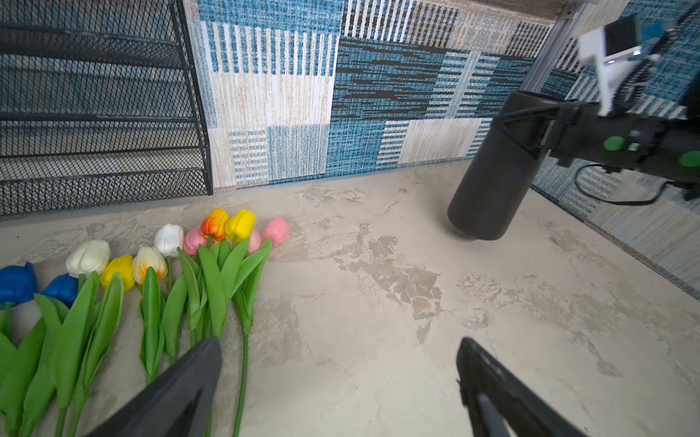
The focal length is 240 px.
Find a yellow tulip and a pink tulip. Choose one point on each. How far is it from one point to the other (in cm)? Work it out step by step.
Yellow tulip: pixel (239, 226), depth: about 32.6 cm
Pink tulip: pixel (278, 228), depth: about 37.5 cm
Gap across the image: about 4.0 cm
Depth gap = 37.5 - 32.6 = 4.9 cm
Distance = sqrt(gap across the image^2 + depth gap^2) = sqrt(4.0^2 + 4.9^2) = 6.3 cm
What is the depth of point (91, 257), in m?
0.284
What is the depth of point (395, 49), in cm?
47.5
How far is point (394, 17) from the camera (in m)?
0.440
